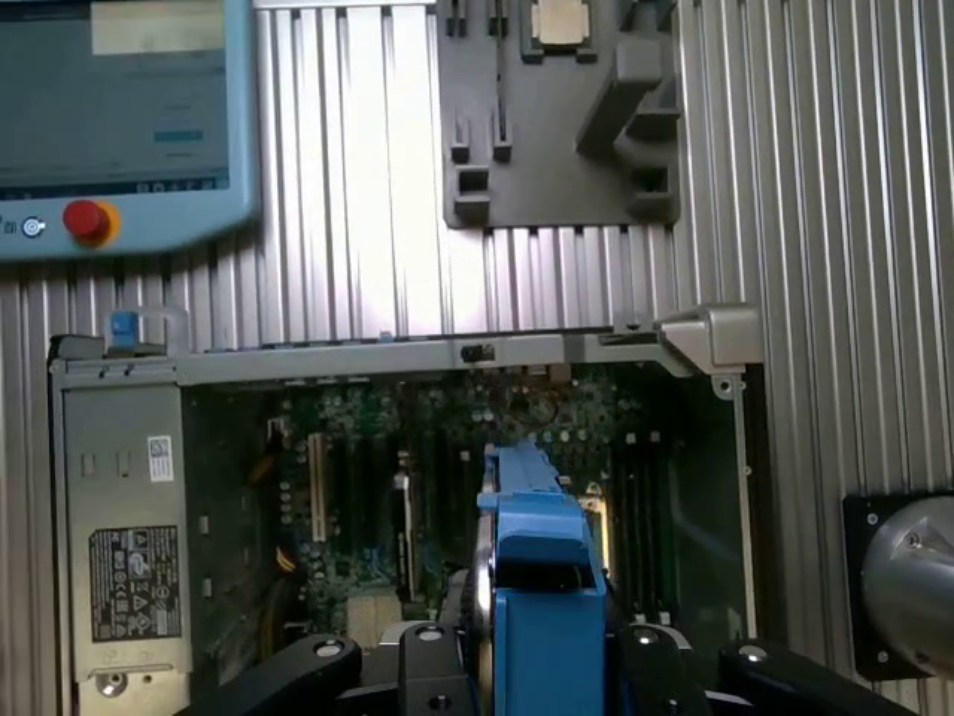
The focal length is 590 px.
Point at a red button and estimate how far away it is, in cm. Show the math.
Pixel: (84, 217)
Endpoints: (86, 200), (86, 242)
Size in the image = 242 - 200 = 42 px
Actual size ≈ 3.1 cm
Distance from the camera = focal length · actual size / size in the image = 590 · 3.1 / 42 = 43.5 cm
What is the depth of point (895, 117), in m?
0.526
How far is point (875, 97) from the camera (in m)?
0.529
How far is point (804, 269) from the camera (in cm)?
52.2
